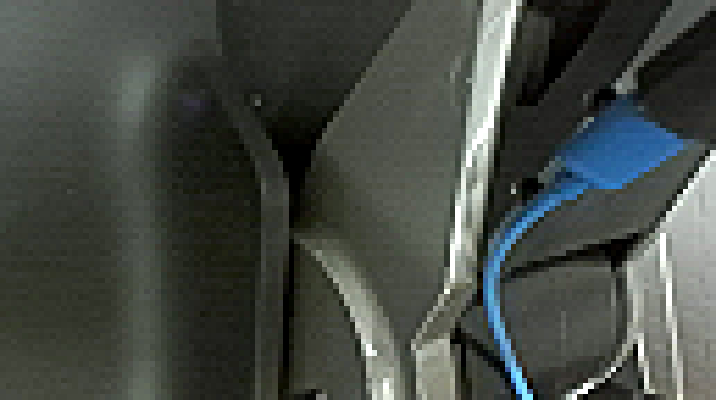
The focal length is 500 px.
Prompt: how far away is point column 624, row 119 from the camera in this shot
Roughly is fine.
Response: 9cm.

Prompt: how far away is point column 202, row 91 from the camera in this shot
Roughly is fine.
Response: 18cm.

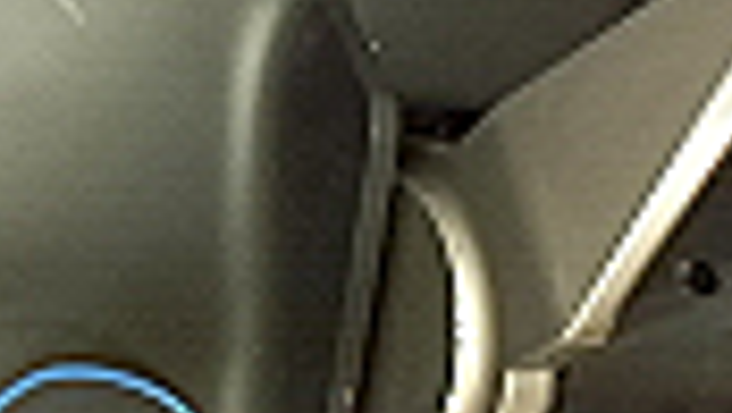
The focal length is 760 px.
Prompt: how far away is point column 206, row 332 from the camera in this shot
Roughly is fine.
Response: 27cm.

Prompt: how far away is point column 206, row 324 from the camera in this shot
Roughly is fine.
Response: 27cm.

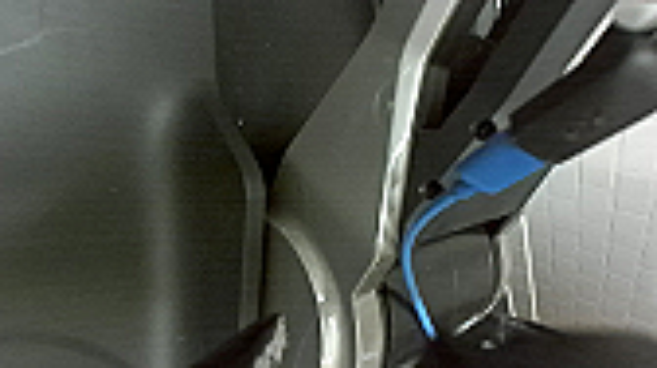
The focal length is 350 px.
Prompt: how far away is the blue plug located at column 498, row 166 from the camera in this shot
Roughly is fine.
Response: 10cm.

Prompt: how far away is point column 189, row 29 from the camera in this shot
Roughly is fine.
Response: 18cm.

